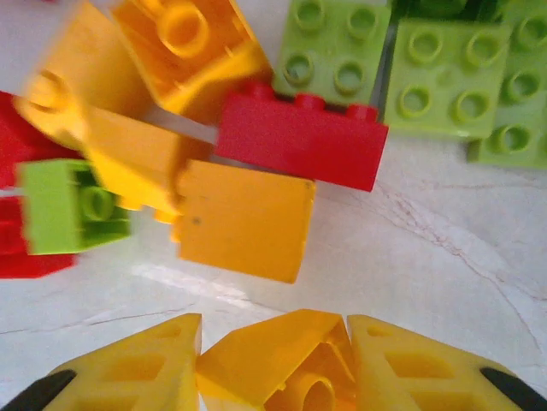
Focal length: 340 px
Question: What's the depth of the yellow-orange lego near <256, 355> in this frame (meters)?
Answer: Roughly 0.080 meters.

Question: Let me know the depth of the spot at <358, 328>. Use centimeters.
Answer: Looks like 7.9 centimeters.

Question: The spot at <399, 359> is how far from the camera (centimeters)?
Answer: 7.0 centimeters, roughly.

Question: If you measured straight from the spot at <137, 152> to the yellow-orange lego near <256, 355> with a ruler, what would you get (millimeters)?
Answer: Around 70 millimeters.

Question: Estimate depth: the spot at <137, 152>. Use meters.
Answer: I'd say 0.106 meters.

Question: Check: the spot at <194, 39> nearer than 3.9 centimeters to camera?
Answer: no

